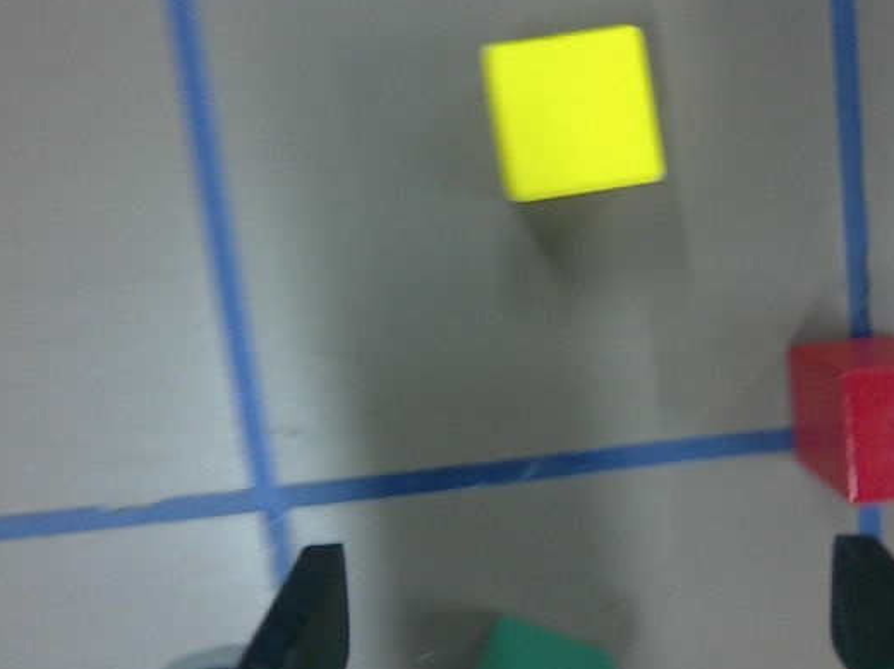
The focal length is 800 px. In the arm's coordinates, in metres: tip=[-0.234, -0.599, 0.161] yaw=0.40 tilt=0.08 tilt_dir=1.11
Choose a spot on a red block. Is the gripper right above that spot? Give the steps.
Red block: pixel (887, 407)
Spot straight below the gripper: (531, 396)
Offset right in the image: about 0.119 m
Offset up in the image: about 0.003 m
Image right, in the arm's axes = (cos(yaw), sin(yaw)) = (cos(0.40), sin(0.40)) = (0.921, 0.389)
Image up, in the arm's axes = (-sin(yaw), cos(yaw)) = (-0.389, 0.921)
Move = offset right * image right + offset up * image up = 0.119 * (0.921, 0.389) + 0.003 * (-0.389, 0.921) = (0.108, 0.049) m
Target = tip + move = (-0.234, -0.599) + (0.108, 0.049) = (-0.126, -0.550) m
Length of the move = sqrt(0.108^2 + 0.049^2) = 0.119 m
Lined up (within 0.02 m)? 0.119 >= 0.02, so no
